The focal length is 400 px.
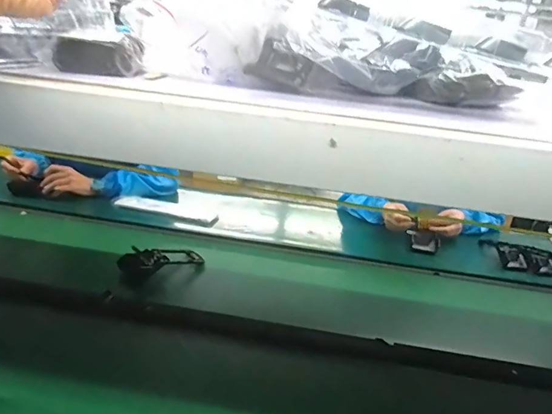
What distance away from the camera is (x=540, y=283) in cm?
99.2

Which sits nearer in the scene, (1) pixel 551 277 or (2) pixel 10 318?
(2) pixel 10 318

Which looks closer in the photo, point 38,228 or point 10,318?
point 10,318

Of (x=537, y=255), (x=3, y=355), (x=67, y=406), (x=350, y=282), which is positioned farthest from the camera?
(x=537, y=255)

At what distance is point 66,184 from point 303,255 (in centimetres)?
75.3

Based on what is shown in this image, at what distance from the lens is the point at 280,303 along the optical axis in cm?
86.4

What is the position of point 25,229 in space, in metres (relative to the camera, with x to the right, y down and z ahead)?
(-0.671, 0.063, 1.119)

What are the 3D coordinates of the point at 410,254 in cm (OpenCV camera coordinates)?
(37.7, 13.4, 110.4)

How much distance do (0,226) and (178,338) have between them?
2.210ft

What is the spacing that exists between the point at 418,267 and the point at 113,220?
86.8cm

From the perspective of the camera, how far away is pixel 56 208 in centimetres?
121.3

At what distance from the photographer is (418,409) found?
0.694 m

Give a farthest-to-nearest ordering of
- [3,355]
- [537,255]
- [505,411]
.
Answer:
[537,255] > [3,355] > [505,411]

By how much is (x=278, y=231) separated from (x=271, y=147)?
3.557ft

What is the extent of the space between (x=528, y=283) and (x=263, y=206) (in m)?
0.806

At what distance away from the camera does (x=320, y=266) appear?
97.2cm

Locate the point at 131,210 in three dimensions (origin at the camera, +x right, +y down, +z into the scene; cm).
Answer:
(-42.6, 1.0, 121.6)

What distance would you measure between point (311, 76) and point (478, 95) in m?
0.168

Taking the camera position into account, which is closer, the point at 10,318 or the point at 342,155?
the point at 342,155

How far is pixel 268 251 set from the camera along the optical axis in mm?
1037

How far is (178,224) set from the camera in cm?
117.4

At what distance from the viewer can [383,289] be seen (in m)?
0.942

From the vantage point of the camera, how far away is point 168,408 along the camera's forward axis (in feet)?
2.065
